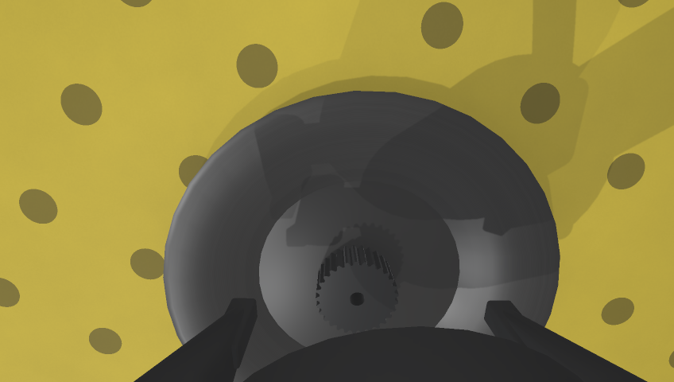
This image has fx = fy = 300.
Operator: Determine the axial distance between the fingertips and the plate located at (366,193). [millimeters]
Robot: 38 millimeters.
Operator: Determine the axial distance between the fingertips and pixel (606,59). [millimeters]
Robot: 46 millimeters.
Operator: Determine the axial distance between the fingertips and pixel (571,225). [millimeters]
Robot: 43 millimeters.
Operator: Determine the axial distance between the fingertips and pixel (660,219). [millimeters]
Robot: 44 millimeters.
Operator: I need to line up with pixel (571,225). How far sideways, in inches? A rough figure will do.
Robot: 4 inches to the right.
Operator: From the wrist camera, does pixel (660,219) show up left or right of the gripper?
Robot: Right.
